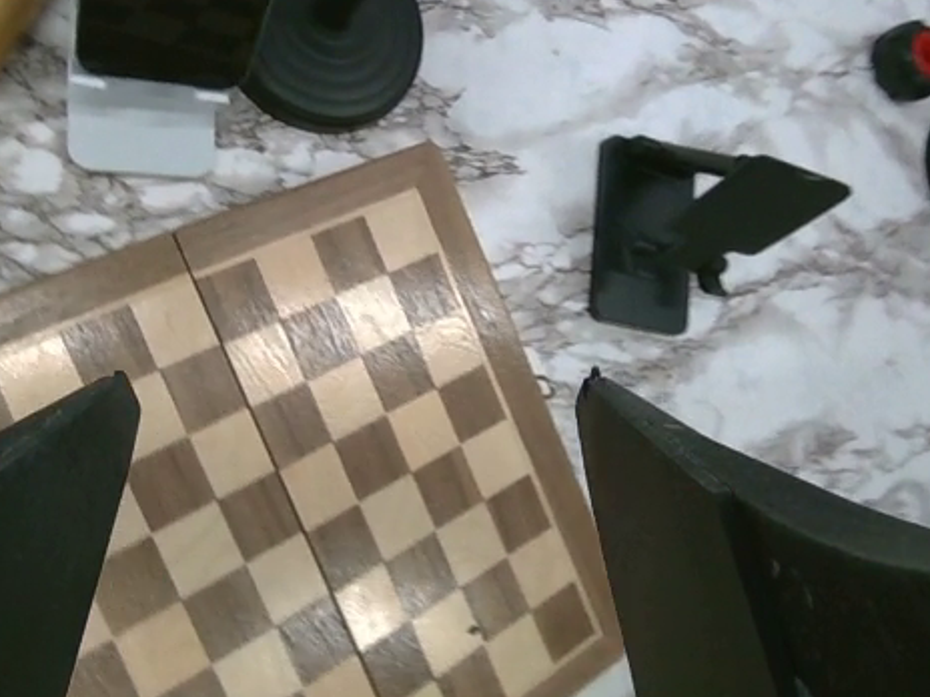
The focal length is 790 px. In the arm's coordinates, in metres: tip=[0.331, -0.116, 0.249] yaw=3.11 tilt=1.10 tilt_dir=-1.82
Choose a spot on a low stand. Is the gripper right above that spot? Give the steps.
Low stand: at (339, 49)
Where the gripper would land: (182, 425)
Gap right in the picture: about 0.069 m
Gap up in the picture: about 0.190 m
Picture right, in the arm's axes = (cos(yaw), sin(yaw)) = (cos(3.11), sin(3.11)) = (-1.000, 0.032)
Picture up, in the arm's axes = (-sin(yaw), cos(yaw)) = (-0.032, -1.000)
Move = gap right * picture right + gap up * picture up = 0.069 * (-1.000, 0.032) + 0.190 * (-0.032, -1.000) = (-0.075, -0.188) m
Goal = tip + move = (0.331, -0.116) + (-0.075, -0.188) = (0.256, -0.304) m
Distance to move = sqrt((-0.075)^2 + (-0.188)^2) = 0.202 m
Lined up (within 0.02 m)? 0.202 >= 0.02, so no
